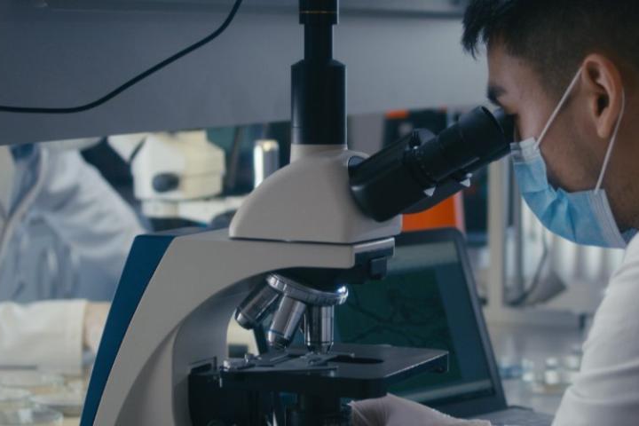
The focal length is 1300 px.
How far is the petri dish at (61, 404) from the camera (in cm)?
178.8
